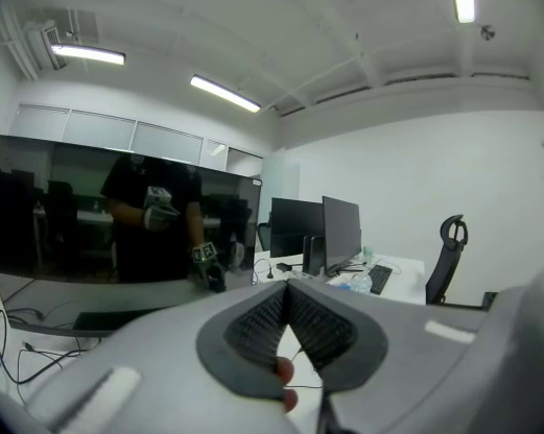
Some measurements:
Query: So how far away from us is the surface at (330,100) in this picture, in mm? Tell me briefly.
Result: From the viewpoint of this photo, the surface at (330,100) is 2343 mm away.
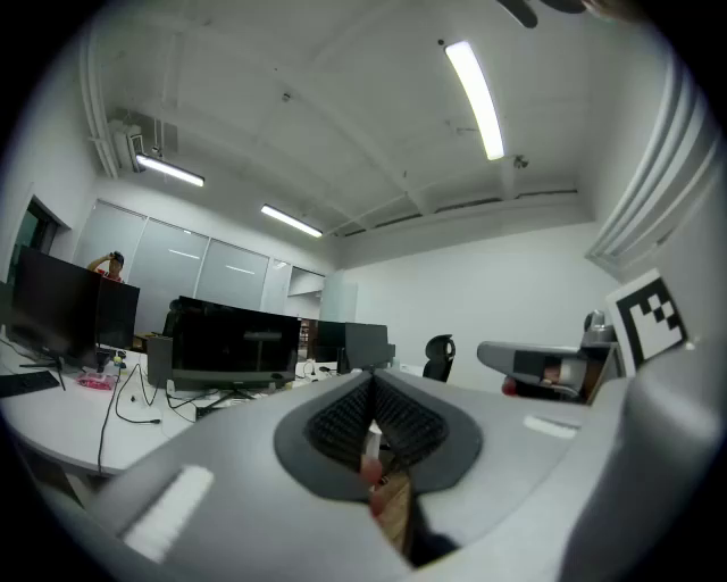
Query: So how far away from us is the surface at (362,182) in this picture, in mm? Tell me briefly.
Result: From the viewpoint of this photo, the surface at (362,182) is 2706 mm away.
